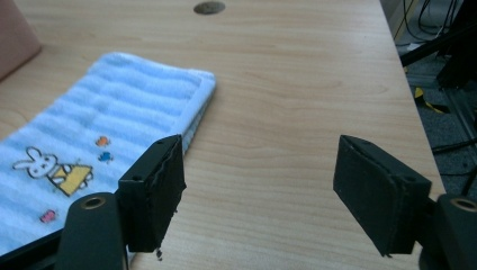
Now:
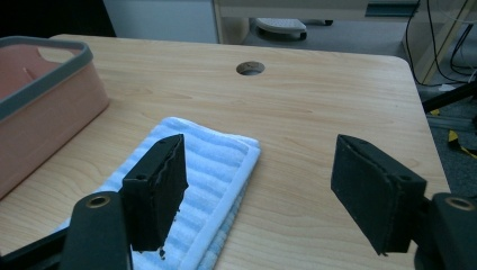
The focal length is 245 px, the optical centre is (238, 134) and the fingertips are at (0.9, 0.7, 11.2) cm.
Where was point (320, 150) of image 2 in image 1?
[283, 82]
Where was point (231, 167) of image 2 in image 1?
[180, 99]
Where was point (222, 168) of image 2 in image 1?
[171, 102]
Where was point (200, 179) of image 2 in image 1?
[144, 114]
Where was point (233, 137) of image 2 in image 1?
[184, 70]
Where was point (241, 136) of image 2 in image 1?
[194, 70]
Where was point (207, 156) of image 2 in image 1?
[154, 92]
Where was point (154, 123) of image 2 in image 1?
[93, 61]
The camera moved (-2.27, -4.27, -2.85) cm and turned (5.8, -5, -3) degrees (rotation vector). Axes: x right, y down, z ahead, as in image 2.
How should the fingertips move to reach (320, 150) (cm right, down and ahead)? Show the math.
Match in image 1: (283, 82)
Lens distortion: small
Corrected for the turn = (283, 82) rotated by (-5.8, 5, 3) degrees = (307, 110)
Disparity in y = 110 - 150 = -40 px
Pixels from centre = 110 - 134 = -24 px
Depth = (focal length × move down - pixels from centre × move ahead) / disparity = (245 × (-4.27) - (-24) × (-2.85)) / (-40) = (-1046.15 - 68.4) / (-40) = -1114.55 / (-40) = 27.9 cm
Right of the camera = (x - centre x) × depth / focal length = (320 - 238) × 27.9 / 245 = 9.3 cm
Down from the camera = (y - centre y) × depth / focal length = (150 - 134) × 27.9 / 245 = 1.8 cm
From the fingertips = (right, down, depth) - fingertips = (9.3, 1.8, 27.9) - (0.9, 0.7, 11.2) = (8.4, 1.1, 16.7) cm
Between the fingers? no
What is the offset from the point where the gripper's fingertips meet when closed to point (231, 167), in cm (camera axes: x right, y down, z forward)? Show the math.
Match in image 1: (180, 99)
Lens distortion: small
Corrected for the turn = (180, 99) rotated by (-5.8, 5, 3) degrees = (204, 122)
Disparity in y = 122 - 167 = -45 px
Pixels from centre = 122 - 134 = -12 px
Depth = (focal length × move down - pixels from centre × move ahead) / disparity = (245 × (-4.27) - (-12) × (-2.85)) / (-45) = (-1046.15 - 34.2) / (-45) = -1080.35 / (-45) = 24.0 cm
Right of the camera = (x - centre x) × depth / focal length = (231 - 238) × 24.0 / 245 = -0.7 cm
Down from the camera = (y - centre y) × depth / focal length = (167 - 134) × 24.0 / 245 = 3.2 cm
From the fingertips = (right, down, depth) - fingertips = (-0.7, 3.2, 24.0) - (0.9, 0.7, 11.2) = (-1.6, 2.5, 12.8) cm
Between the fingers? no
